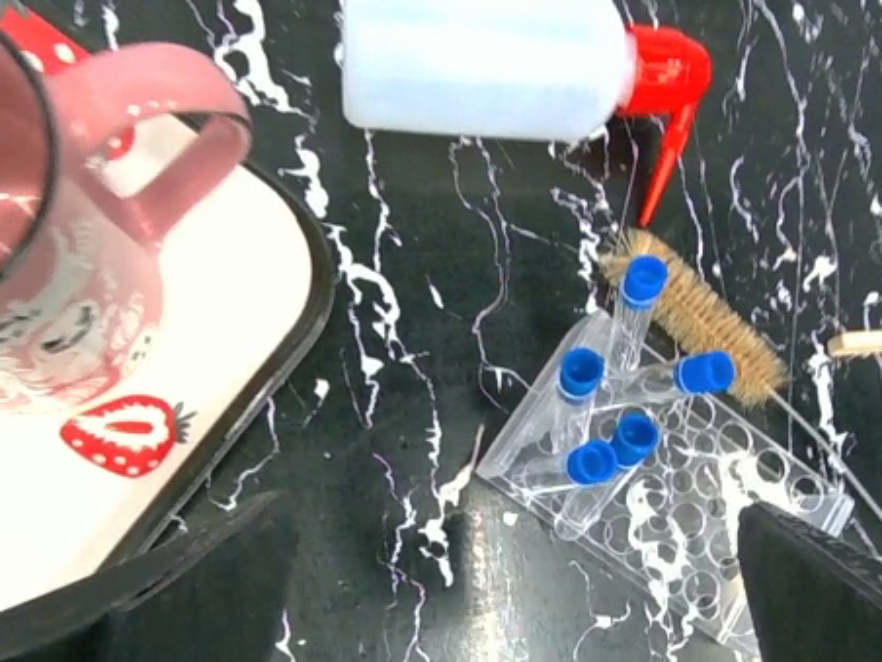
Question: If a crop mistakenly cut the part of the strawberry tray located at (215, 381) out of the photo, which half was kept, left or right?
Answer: right

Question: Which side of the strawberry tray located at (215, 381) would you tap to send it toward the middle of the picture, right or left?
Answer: left

